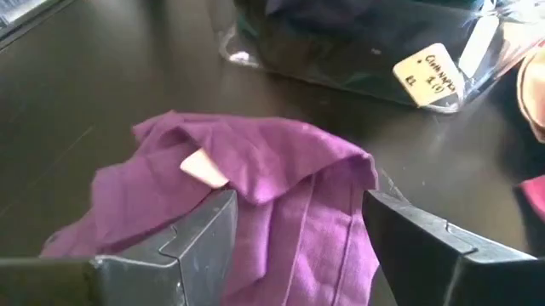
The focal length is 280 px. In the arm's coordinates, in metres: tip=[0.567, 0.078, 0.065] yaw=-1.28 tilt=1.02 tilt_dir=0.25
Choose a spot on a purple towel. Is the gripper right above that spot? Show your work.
Purple towel: pixel (256, 195)
Where the gripper would land: (295, 227)
Gap right in the picture: about -0.019 m
Gap up in the picture: about 0.010 m
Picture right, in the arm's axes = (cos(yaw), sin(yaw)) = (cos(-1.28), sin(-1.28)) = (0.287, -0.958)
Picture up, in the arm's axes = (-sin(yaw), cos(yaw)) = (0.958, 0.287)
Move = gap right * picture right + gap up * picture up = -0.019 * (0.287, -0.958) + 0.010 * (0.958, 0.287) = (0.004, 0.021) m
Goal = tip + move = (0.567, 0.078) + (0.004, 0.021) = (0.571, 0.099) m
Distance to move = sqrt(0.004^2 + 0.021^2) = 0.021 m
Lined up (within 0.02 m)? 0.021 >= 0.02, so no
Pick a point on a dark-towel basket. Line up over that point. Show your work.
Dark-towel basket: pixel (358, 42)
Where the gripper would land: (295, 227)
Gap right in the picture: about 0.048 m
Gap up in the picture: about 0.135 m
Picture right, in the arm's axes = (cos(yaw), sin(yaw)) = (cos(-1.28), sin(-1.28)) = (0.287, -0.958)
Picture up, in the arm's axes = (-sin(yaw), cos(yaw)) = (0.958, 0.287)
Move = gap right * picture right + gap up * picture up = 0.048 * (0.287, -0.958) + 0.135 * (0.958, 0.287) = (0.143, -0.007) m
Goal = tip + move = (0.567, 0.078) + (0.143, -0.007) = (0.710, 0.071) m
Distance to move = sqrt(0.143^2 + (-0.007)^2) = 0.143 m
Lined up already (within 0.02 m)? 0.143 >= 0.02, so no
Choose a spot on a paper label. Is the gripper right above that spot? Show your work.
Paper label: pixel (430, 71)
Where the gripper would land: (295, 227)
Gap right in the picture: about 0.101 m
Gap up in the picture: about 0.118 m
Picture right, in the arm's axes = (cos(yaw), sin(yaw)) = (cos(-1.28), sin(-1.28)) = (0.287, -0.958)
Picture up, in the arm's axes = (-sin(yaw), cos(yaw)) = (0.958, 0.287)
Move = gap right * picture right + gap up * picture up = 0.101 * (0.287, -0.958) + 0.118 * (0.958, 0.287) = (0.142, -0.063) m
Goal = tip + move = (0.567, 0.078) + (0.142, -0.063) = (0.709, 0.015) m
Distance to move = sqrt(0.142^2 + (-0.063)^2) = 0.155 m
Lined up (within 0.02 m)? 0.155 >= 0.02, so no
